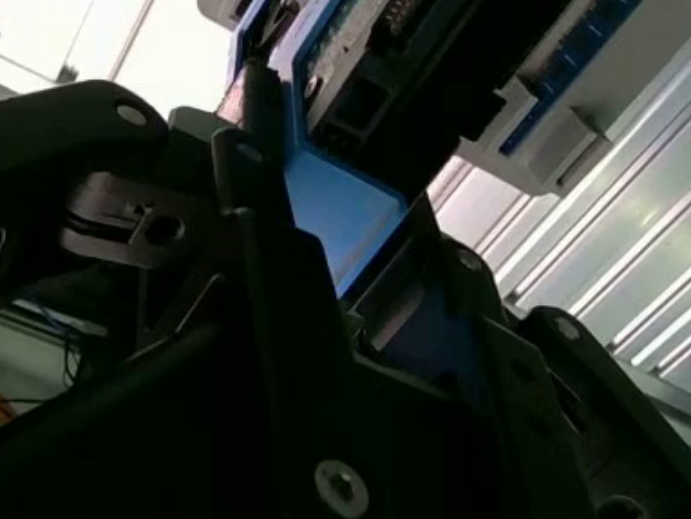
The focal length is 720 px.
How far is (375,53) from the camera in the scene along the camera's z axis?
12.1 centimetres

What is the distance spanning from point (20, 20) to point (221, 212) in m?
0.27

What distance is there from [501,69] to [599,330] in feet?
1.20

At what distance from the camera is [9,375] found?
1.35 metres

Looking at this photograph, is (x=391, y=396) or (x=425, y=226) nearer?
(x=391, y=396)

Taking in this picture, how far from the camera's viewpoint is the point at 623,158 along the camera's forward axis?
0.38 meters

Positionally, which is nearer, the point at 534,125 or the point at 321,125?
the point at 321,125

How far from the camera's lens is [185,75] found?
1.096 feet

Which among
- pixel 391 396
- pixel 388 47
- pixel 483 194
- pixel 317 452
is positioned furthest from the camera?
pixel 483 194

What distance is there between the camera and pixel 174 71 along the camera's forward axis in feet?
1.09

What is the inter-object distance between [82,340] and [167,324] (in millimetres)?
1225

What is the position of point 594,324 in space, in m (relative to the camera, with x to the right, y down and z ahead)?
(0.148, 0.038, 0.453)

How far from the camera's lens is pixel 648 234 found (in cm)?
41.6

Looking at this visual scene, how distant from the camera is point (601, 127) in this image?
36.3 centimetres

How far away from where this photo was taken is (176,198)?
0.10 m

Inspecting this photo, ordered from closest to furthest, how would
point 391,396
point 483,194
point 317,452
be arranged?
point 317,452, point 391,396, point 483,194

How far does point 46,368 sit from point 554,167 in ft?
4.01

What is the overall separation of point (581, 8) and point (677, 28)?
4.8 cm

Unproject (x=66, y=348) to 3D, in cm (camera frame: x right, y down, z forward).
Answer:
(-51.1, 16.3, 128.1)

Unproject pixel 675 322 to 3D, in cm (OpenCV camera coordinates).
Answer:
(19.7, 3.7, 45.7)

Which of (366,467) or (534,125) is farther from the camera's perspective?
(534,125)

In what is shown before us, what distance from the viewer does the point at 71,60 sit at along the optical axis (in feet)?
1.06
